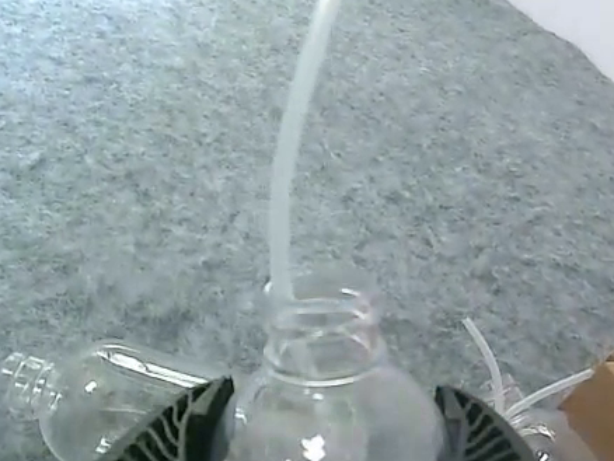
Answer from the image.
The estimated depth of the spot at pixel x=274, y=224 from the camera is 11.4 in.
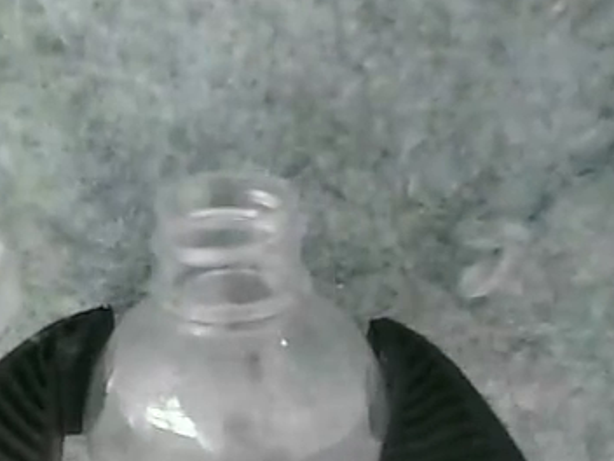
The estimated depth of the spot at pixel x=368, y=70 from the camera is 4.7 in.
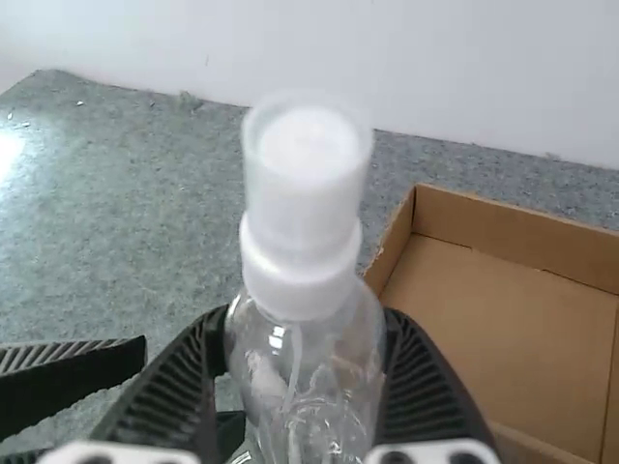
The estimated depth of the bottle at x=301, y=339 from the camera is 4.2 in.
